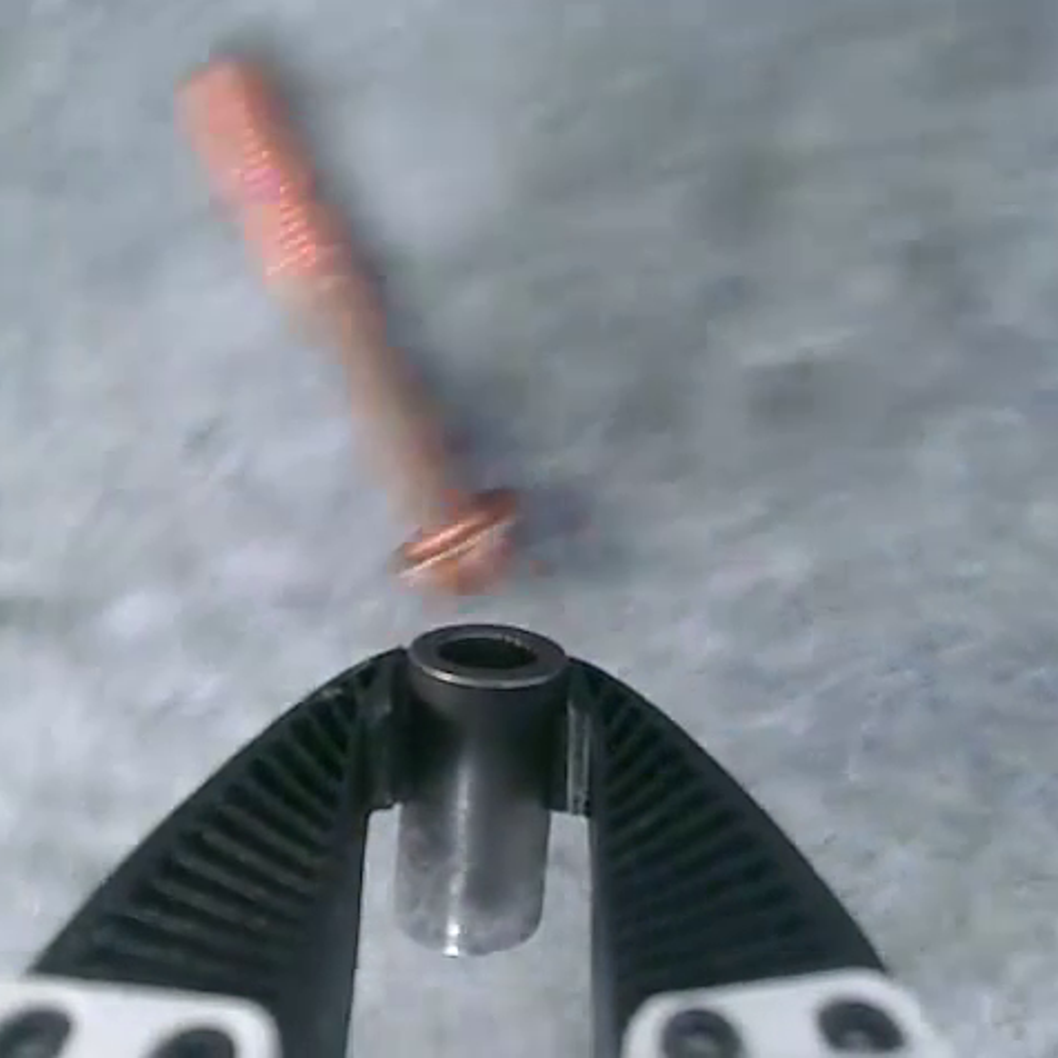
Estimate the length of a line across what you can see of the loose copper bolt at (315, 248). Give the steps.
Actual span ~ 7.9 cm
Opposite edges: (221, 59), (484, 586)
Span in the image = sqrt((484 - 221)**2 + (586 - 59)**2) = 589 px
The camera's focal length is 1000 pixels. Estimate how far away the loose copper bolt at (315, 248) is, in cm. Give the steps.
Distance from the camera = focal length * actual span / span in the image = 1000 * 7.9 / 589 = 13.4 cm
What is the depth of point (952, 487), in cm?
14.4
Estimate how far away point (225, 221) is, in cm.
13.7
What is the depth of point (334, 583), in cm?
15.5
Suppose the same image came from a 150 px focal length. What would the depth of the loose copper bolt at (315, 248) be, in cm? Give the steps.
Distance from the camera = focal length * actual span / span in the image = 150 * 7.9 / 589 = 2.0 cm
